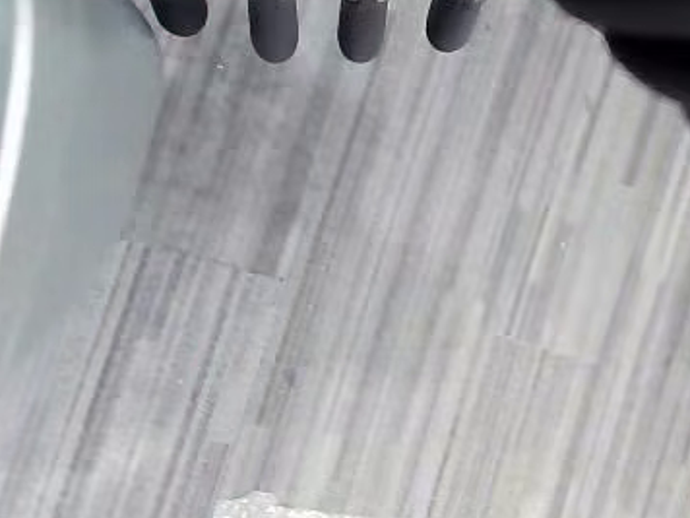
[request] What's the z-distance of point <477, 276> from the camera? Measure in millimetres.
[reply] Around 845 millimetres
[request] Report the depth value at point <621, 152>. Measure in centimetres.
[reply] Around 95.6 centimetres
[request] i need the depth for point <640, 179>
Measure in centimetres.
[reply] Around 99.4 centimetres
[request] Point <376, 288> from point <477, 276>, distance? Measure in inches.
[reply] Around 6.5 inches
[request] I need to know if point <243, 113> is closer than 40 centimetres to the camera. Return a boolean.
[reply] False
